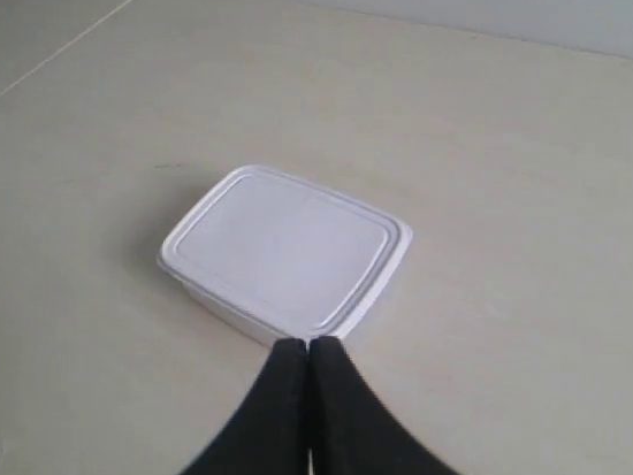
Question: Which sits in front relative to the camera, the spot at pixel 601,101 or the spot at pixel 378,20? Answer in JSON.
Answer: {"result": "spot at pixel 601,101"}

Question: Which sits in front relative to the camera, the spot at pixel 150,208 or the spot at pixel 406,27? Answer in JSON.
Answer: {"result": "spot at pixel 150,208"}

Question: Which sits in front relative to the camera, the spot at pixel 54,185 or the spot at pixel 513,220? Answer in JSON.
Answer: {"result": "spot at pixel 513,220"}

